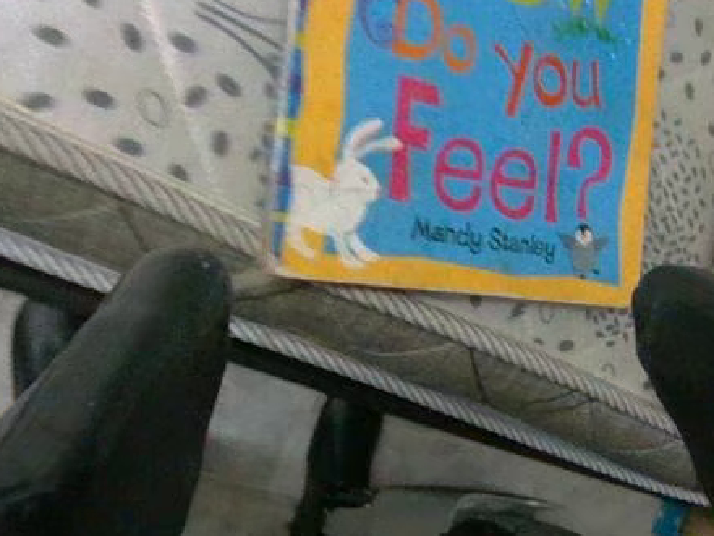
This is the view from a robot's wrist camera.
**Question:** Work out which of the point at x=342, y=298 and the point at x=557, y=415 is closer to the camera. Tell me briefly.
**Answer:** the point at x=342, y=298

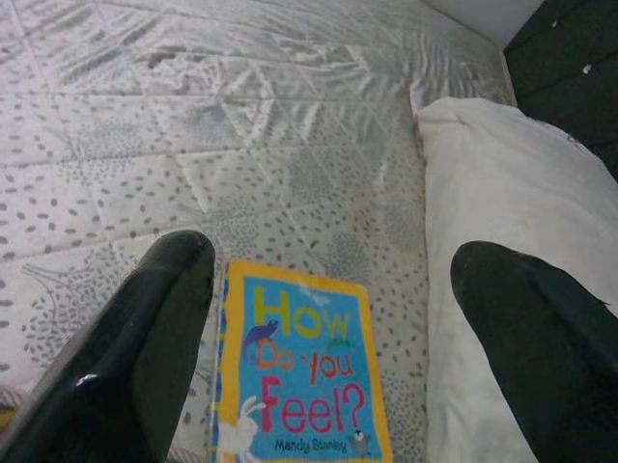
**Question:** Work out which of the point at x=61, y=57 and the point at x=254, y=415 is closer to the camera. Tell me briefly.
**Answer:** the point at x=254, y=415

